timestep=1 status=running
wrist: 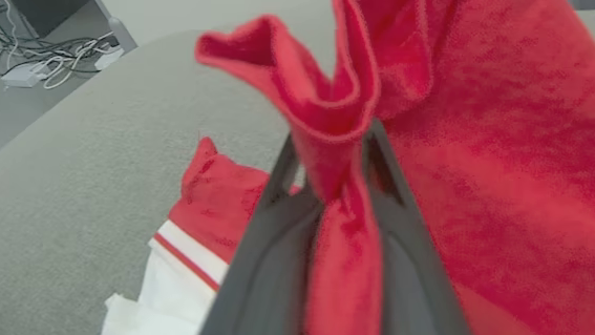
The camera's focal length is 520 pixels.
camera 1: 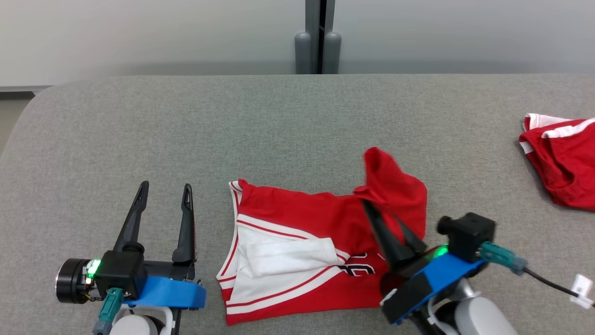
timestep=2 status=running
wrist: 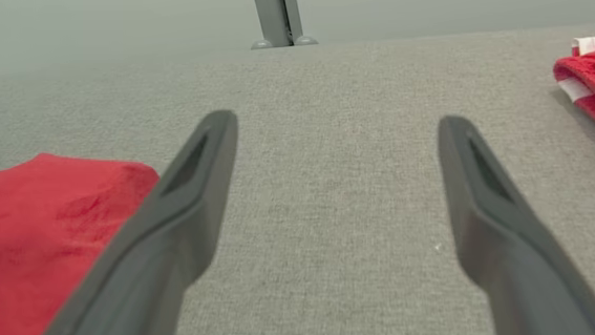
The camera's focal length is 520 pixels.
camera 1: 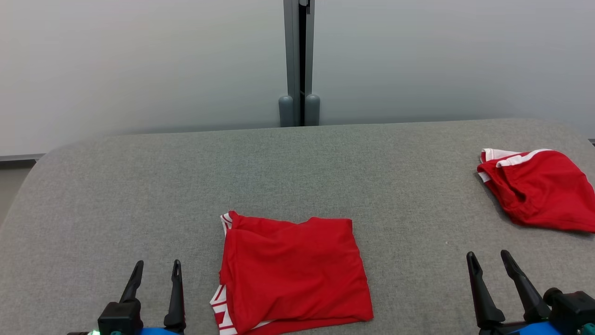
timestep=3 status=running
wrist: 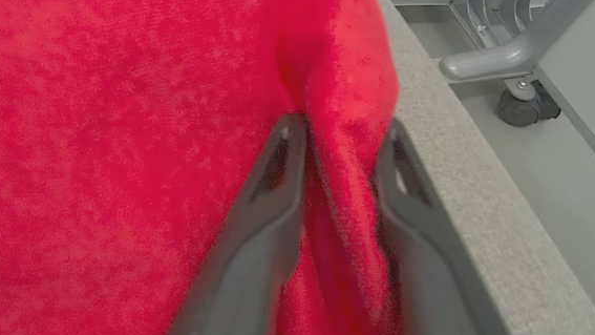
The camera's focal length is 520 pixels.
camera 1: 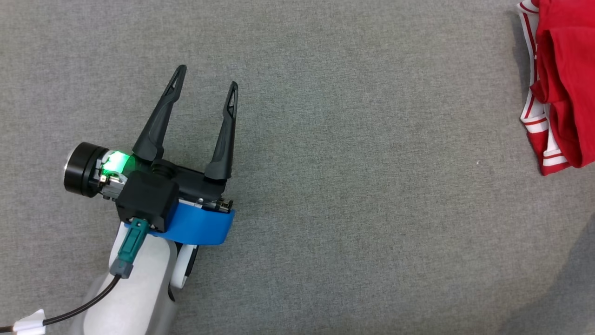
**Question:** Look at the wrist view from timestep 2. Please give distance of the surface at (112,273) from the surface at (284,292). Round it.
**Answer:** Roughly 0.2m

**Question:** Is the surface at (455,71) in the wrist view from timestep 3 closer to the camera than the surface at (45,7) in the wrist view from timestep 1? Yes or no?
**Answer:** Yes

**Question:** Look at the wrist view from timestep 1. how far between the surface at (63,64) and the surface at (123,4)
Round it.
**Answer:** Roughly 0.8m

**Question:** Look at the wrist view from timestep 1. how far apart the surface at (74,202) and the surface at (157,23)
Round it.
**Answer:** Roughly 0.8m

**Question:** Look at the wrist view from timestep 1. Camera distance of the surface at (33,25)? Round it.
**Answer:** Roughly 2.0m

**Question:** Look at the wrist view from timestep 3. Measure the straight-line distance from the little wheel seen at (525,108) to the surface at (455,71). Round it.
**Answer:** Roughly 0.1m

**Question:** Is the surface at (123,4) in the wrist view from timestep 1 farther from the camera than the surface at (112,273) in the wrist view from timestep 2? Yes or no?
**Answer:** Yes

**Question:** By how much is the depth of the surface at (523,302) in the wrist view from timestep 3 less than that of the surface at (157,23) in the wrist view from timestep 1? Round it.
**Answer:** 1.0m

